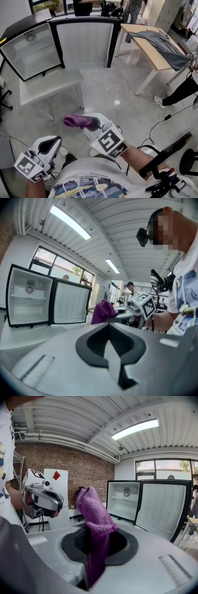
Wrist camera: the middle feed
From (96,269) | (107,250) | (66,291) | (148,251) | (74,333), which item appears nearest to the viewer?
(74,333)

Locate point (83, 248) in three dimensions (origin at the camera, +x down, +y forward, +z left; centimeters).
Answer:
(-190.5, 190.4, 70.0)

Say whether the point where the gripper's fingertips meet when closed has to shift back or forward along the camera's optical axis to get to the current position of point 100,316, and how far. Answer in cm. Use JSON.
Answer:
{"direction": "forward", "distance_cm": 5.1}

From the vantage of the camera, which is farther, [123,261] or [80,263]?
[80,263]

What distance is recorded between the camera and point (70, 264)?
2682mm

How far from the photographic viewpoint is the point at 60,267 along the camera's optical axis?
233.6 cm

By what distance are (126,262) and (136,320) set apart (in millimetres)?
2717

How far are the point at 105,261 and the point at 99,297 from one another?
2.175 m

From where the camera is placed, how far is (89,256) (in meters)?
2.391

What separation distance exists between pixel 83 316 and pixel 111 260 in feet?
8.562

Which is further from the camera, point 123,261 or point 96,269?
point 96,269

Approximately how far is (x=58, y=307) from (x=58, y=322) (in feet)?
0.444

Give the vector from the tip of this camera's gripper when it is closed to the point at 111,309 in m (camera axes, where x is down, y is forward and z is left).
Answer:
(-0.012, 0.058, -0.013)

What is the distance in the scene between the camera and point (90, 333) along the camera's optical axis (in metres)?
0.071

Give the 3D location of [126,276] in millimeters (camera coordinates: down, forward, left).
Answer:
(-1305, 3255, -1662)

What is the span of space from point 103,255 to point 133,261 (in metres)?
1.258

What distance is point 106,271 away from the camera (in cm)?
364.3

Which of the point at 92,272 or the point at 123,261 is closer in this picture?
the point at 123,261

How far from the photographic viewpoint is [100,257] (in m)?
2.292

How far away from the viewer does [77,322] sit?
1.930 feet

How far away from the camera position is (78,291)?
1.873ft

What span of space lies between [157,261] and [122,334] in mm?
2779

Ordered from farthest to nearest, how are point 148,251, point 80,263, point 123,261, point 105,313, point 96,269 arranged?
point 96,269 > point 80,263 > point 123,261 > point 148,251 > point 105,313

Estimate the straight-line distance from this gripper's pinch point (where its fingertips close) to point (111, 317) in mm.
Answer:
67

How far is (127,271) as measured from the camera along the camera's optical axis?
288.1 cm

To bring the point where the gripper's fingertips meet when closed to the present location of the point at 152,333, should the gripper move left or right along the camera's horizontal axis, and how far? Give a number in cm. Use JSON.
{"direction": "right", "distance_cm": 4.5}

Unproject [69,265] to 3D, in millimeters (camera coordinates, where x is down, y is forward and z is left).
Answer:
(-1609, 2642, 1580)
